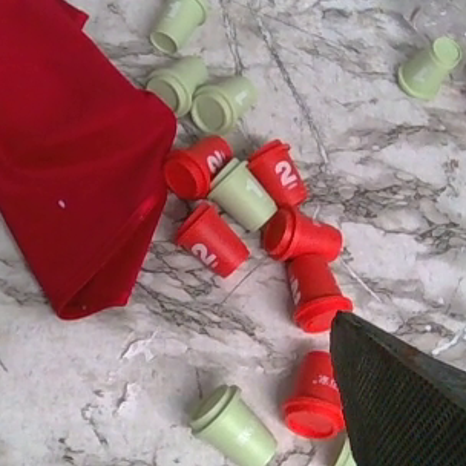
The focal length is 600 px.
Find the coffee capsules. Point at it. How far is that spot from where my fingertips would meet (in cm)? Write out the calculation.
Where the fingertips would meet: at (139, 323), depth ≈ 15.0 cm
Coffee capsules: at (242, 195), depth ≈ 38.2 cm
Forward = object depth - fingertip depth = 38.2 - 15.0 = 23.2 cm
Right of the fingertips ≈ 5.6 cm
Down from the fingertips ≈ -5.3 cm
Total distance = √(forward² + right² + down²) = √(23.2² + 5.6² + (-5.3)²) = 24.4 cm
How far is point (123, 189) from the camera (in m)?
0.39
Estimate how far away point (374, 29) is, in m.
0.51
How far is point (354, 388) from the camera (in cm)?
13.1
